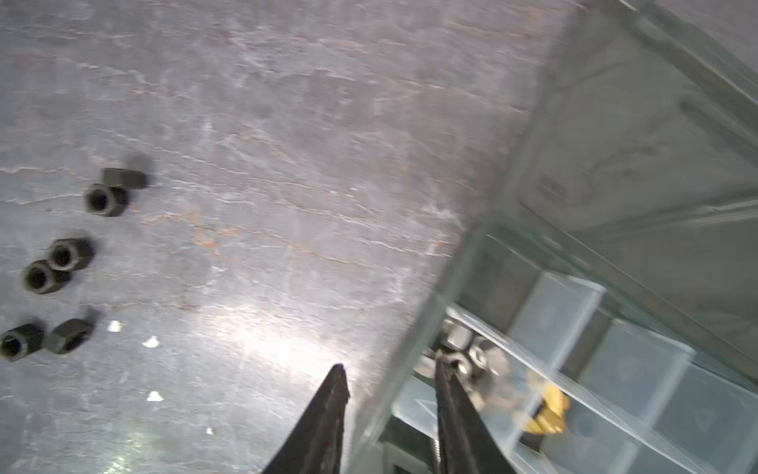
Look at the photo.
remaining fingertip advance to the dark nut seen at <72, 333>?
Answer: About 7.5 cm.
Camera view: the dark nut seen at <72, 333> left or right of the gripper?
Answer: Left.
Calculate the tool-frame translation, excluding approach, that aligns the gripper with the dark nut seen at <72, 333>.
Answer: Left 22.6 cm and down 5.7 cm.
